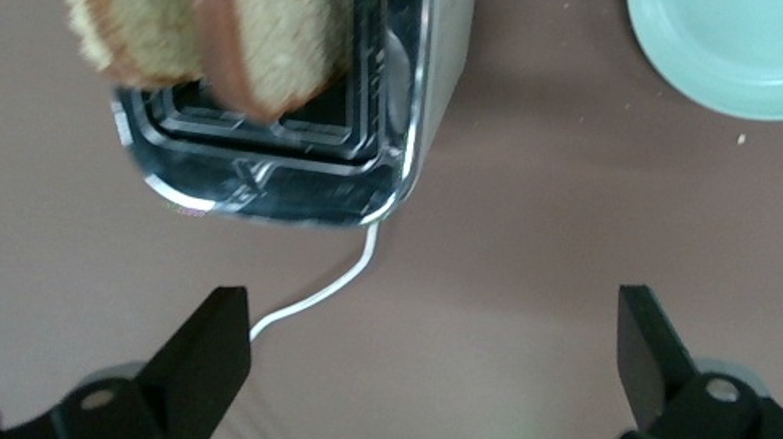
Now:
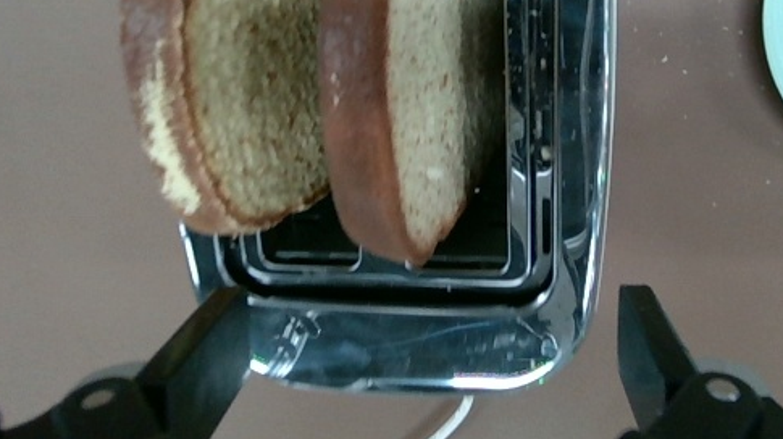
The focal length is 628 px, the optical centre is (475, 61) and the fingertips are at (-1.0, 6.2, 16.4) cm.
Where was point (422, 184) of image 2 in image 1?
[271, 66]
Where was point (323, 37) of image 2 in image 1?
out of view
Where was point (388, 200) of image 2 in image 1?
[234, 74]
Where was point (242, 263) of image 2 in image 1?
[158, 113]
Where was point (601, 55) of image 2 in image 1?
out of view
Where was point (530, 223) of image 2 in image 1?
[367, 106]
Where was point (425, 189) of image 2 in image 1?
[274, 70]
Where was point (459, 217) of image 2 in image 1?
[316, 95]
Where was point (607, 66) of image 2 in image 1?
out of view
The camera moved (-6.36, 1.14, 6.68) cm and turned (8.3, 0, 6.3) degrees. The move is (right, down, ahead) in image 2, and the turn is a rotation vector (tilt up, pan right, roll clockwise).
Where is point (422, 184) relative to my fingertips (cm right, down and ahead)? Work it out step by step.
In image 1: (271, 66)
Lens distortion: small
Without the rotation = (271, 66) rotated by (-8.3, 0, -6.3) degrees = (275, 180)
Disparity in x = 275 - 422 = -147 px
Pixels from centre = 275 - 475 = -200 px
Depth = (focal length * move right - pixels from centre * move ahead) / disparity = (628 * (-6.36) - (-200) * 6.68) / (-147) = (-3994.08 - (-1336)) / (-147) = -2658.08 / (-147) = 18.1 cm
Right of the camera = (x - centre x) * depth / focal length = (422 - 475) * 18.1 / 628 = -1.5 cm
Down from the camera = (y - centre y) * depth / focal length = (184 - 61) * 18.1 / 628 = 3.5 cm
Offset = (right, down, depth) - fingertips = (-1.5, 3.5, 18.1) - (-1.0, 6.2, 16.4) = (-0.5, -2.7, 1.7) cm
If I closed now, would that point be between the fingertips? no
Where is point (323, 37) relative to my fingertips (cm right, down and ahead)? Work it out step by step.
In image 1: out of view, so can't triangulate
Depth ≈ 15.8 cm
Right of the camera = (x - centre x) * depth / focal length = (323 - 475) * 15.8 / 628 = -3.8 cm
Down from the camera = (y - centre y) * depth / focal length = (37 - 61) * 15.8 / 628 = -0.6 cm
Offset = (right, down, depth) - fingertips = (-3.8, -0.6, 15.8) - (-1.0, 6.2, 16.4) = (-2.8, -6.8, -0.6) cm
If I closed now, would that point be between the fingertips? no
